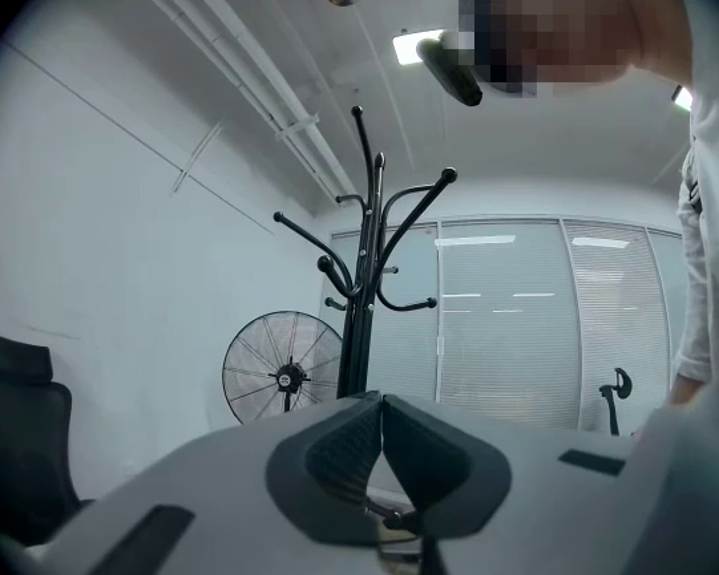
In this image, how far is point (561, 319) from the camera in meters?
1.026

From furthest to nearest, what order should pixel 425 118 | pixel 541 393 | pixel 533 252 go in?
pixel 425 118 > pixel 533 252 > pixel 541 393

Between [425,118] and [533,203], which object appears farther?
[425,118]

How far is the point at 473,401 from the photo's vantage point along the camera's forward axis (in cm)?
112.4

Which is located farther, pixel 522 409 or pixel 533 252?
pixel 533 252

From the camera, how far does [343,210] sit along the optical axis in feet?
7.033

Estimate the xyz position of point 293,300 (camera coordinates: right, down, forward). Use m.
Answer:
(-0.646, 0.125, 1.913)

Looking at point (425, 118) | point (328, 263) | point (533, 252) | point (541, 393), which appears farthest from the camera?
point (425, 118)

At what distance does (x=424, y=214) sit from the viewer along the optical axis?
5.678 feet

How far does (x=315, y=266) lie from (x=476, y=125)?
93.88 inches

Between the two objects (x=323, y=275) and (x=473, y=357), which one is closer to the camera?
(x=473, y=357)

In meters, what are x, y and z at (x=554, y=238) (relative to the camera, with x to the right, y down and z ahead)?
(1.582, -0.438, 1.193)

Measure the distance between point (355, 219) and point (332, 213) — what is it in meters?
0.334

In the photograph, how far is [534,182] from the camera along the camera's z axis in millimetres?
1386

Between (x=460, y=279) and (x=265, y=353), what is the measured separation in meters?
1.438

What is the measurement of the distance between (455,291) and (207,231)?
181.5cm

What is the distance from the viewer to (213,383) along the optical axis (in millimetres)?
1103

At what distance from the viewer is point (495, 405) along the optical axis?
3.461 feet

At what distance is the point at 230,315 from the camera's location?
1307 millimetres

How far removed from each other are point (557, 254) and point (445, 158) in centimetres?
146.2

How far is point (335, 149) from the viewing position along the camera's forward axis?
2058mm

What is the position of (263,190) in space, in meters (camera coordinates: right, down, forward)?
(-0.860, -0.868, 1.644)

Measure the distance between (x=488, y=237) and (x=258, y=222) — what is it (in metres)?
1.913
